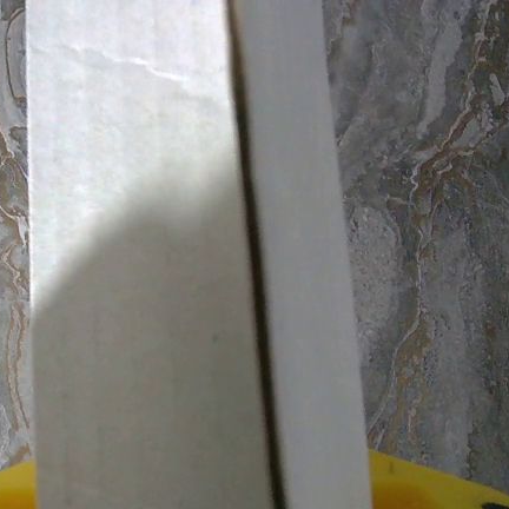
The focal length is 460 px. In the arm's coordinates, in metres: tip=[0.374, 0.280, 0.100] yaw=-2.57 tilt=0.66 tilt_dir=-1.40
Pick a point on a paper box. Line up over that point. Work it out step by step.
Paper box: pixel (176, 295)
Going straight down, the gripper lands at: (205, 457)
Error right in the image ≈ -0.015 m
Error up in the image ≈ 0.028 m
Image right, in the arm's axes = (cos(yaw), sin(yaw)) = (cos(-2.57), sin(-2.57)) = (-0.841, -0.541)
Image up, in the arm's axes = (-sin(yaw), cos(yaw)) = (0.541, -0.841)
Move = error right × image right + error up × image up = -0.015 × (-0.841, -0.541) + 0.028 × (0.541, -0.841) = (0.028, -0.015) m
Target = tip + move = (0.374, 0.280) + (0.028, -0.015) = (0.402, 0.265) m
Distance to move = √(0.028² + (-0.015)²) = 0.032 m
Already lined up (within 0.02 m)? 0.032 ≥ 0.02, so no
